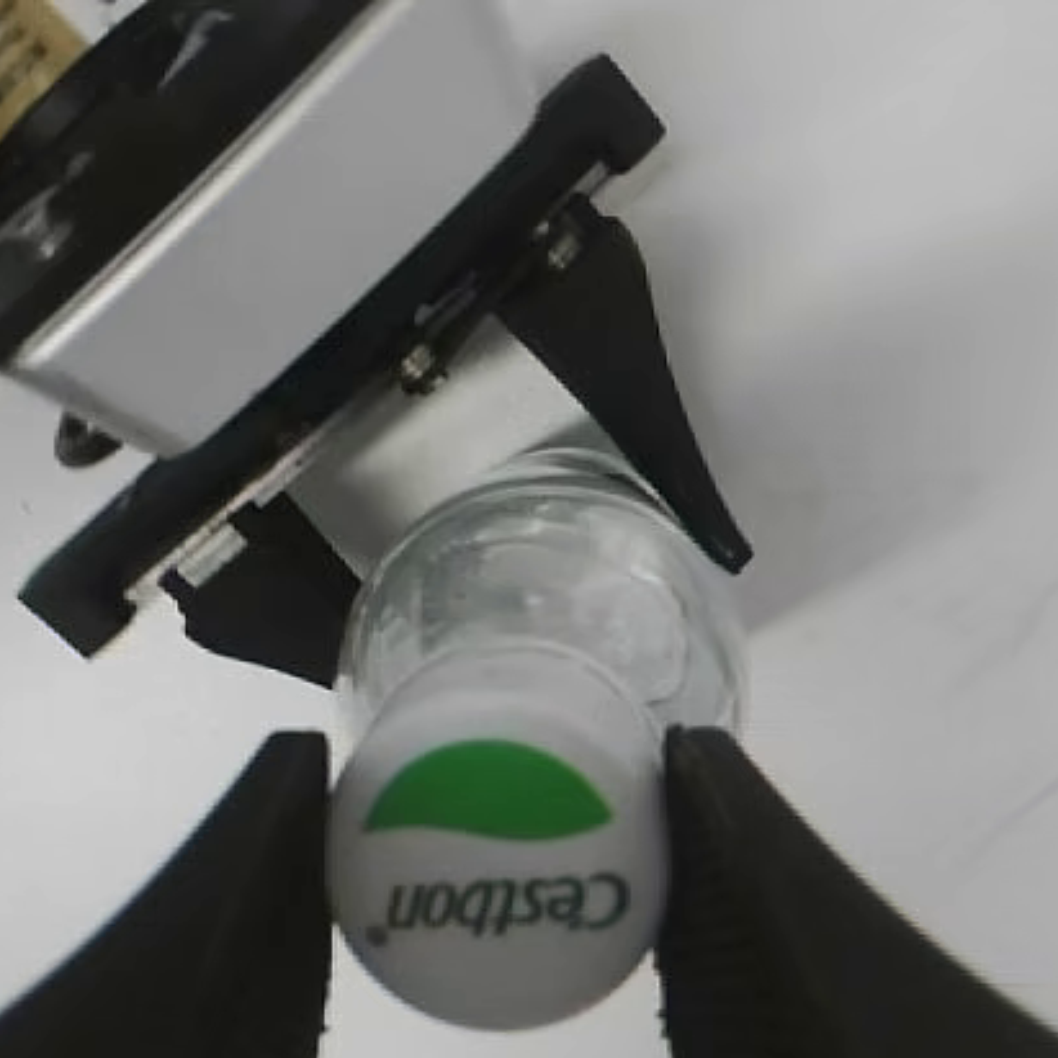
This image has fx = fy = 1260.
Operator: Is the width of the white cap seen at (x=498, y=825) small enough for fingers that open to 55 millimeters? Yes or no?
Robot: Yes.
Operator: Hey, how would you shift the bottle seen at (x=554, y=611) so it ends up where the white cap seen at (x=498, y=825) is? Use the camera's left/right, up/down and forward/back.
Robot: Left: 6 millimeters, down: 16 millimeters and back: 48 millimeters.
